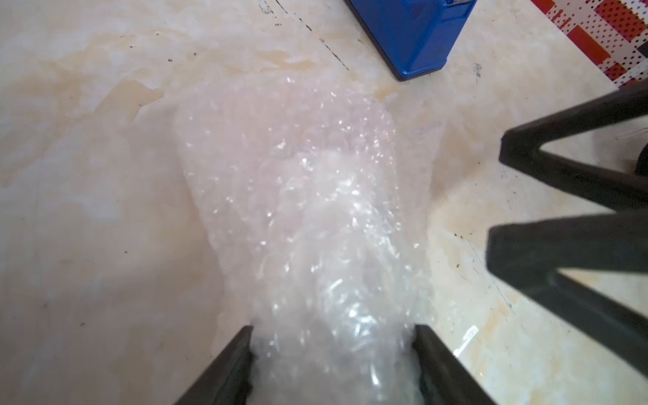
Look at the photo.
What's the range from the camera to the spot at x=464, y=2? (in mm) Approx. 190mm
What's the range from the camera to the spot at x=545, y=175? (in mm) Approx. 114mm
What's the range from the camera to the spot at x=160, y=8? (in mm) Approx. 208mm
What's the range from the camera to the spot at x=64, y=393? (in mm) Approx. 124mm
What's the range from the camera to the spot at x=192, y=328? (in mm) Approx. 142mm
What's the range from the camera to the spot at x=210, y=320? (in mm) Approx. 145mm
The spot at x=192, y=328 to the spot at x=159, y=326, how far? (in mm) Approx. 17mm
how far away is the spot at x=159, y=326 from the camera in this shot
(in mm) Approx. 139mm
